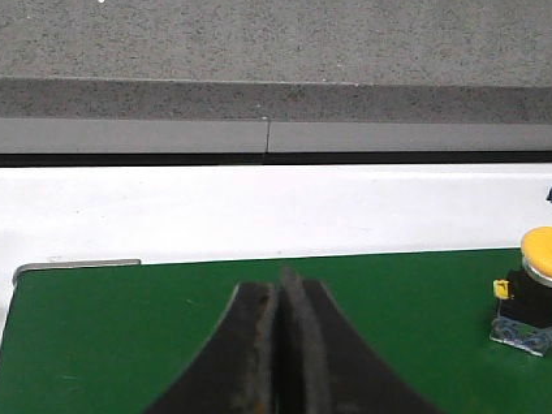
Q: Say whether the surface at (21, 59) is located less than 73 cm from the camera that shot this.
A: Yes
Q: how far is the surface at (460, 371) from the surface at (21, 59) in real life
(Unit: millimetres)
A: Around 431 mm
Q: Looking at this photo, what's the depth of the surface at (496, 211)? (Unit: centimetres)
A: Around 59.5 cm
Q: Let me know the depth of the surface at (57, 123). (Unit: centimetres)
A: Around 56.9 cm
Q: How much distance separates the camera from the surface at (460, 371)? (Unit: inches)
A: Around 15.0 in
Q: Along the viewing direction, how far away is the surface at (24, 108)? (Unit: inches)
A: Around 21.6 in
